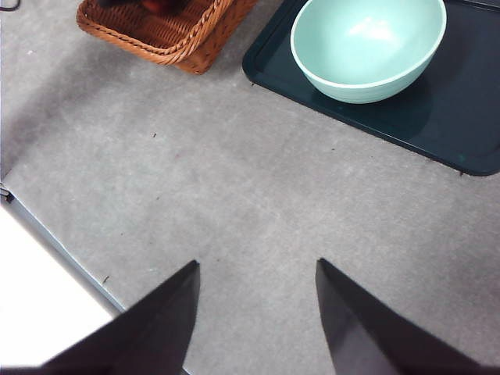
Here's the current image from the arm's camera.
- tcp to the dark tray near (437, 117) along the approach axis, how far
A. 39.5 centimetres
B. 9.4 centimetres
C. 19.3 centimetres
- C. 19.3 centimetres
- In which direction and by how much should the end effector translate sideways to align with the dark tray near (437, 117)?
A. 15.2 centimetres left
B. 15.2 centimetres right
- B. 15.2 centimetres right
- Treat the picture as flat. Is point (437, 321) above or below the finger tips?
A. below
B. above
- A. below
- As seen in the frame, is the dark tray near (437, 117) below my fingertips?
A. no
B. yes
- A. no
